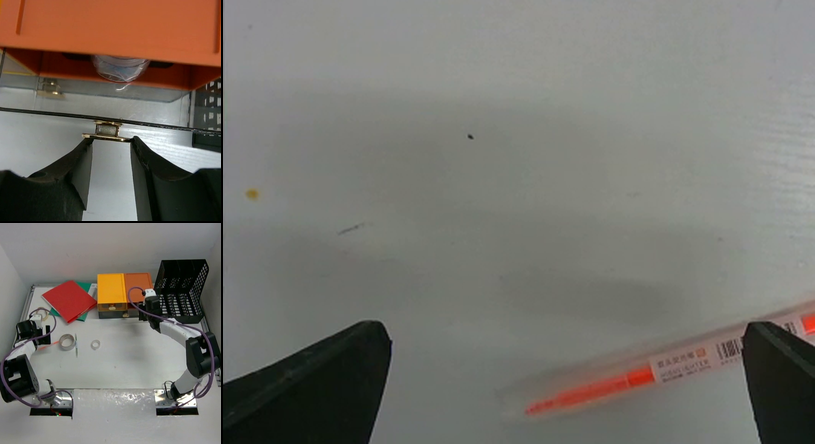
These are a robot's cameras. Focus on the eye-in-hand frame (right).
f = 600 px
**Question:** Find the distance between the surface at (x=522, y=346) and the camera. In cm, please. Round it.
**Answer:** 20 cm

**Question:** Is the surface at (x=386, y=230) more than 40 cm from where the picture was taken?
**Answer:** no

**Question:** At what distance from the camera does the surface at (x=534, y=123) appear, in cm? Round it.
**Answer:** 19 cm

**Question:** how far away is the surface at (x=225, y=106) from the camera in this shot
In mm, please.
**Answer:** 224 mm

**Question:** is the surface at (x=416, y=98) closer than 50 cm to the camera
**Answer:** yes

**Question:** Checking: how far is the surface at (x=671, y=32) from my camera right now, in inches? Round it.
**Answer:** 7 in

